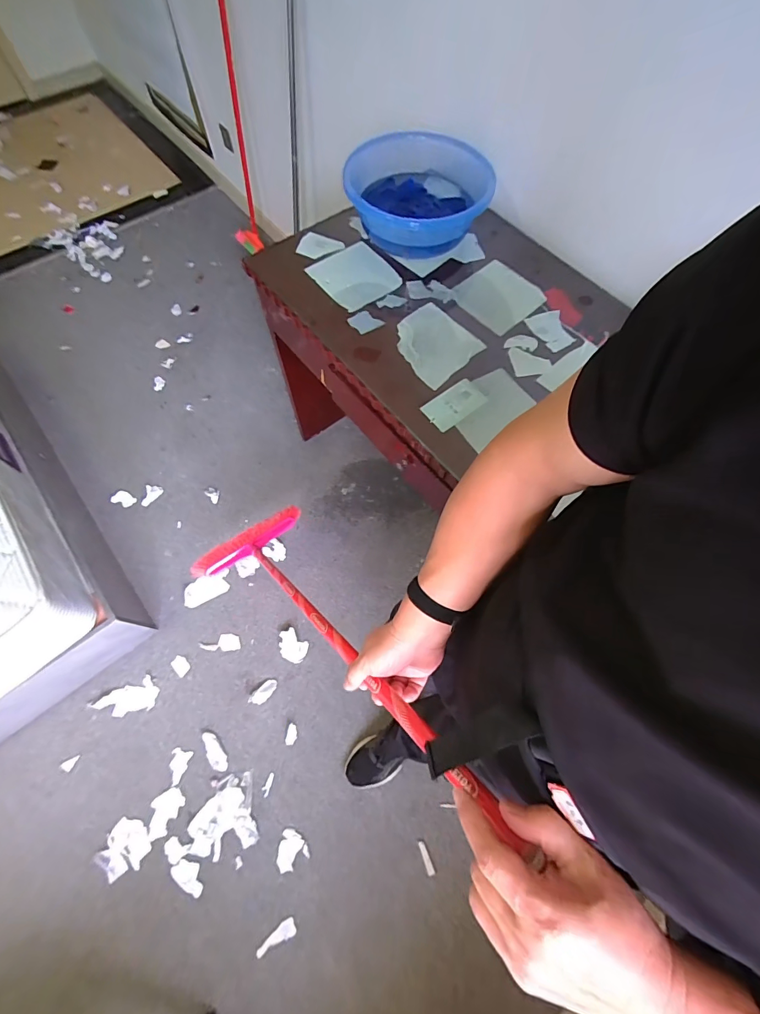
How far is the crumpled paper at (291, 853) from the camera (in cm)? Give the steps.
Edge pixels: (290, 828), (290, 873)
Physical size ≈ 12.0 cm
Size in the image = 873 − 828 = 45 px
Focal length ≈ 400 px
Depth = focal length × physical size ÷ size in the image = 400 × 12.0 ÷ 45 = 106.7 cm
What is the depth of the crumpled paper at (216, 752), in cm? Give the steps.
Edge pixels: (207, 731), (222, 773)
Physical size ≈ 12.9 cm
Size in the image = √((222 − 207)² + (773 − 731)²) = 45 px
Depth = focal length × physical size ÷ size in the image = 400 × 12.9 ÷ 45 = 114.7 cm
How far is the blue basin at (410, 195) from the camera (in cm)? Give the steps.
Edge pixels: (342, 184), (495, 184)
Physical size ≈ 34.8 cm
Size in the image = 495 − 342 = 153 px
Depth = focal length × physical size ÷ size in the image = 400 × 34.8 ÷ 153 = 91.0 cm
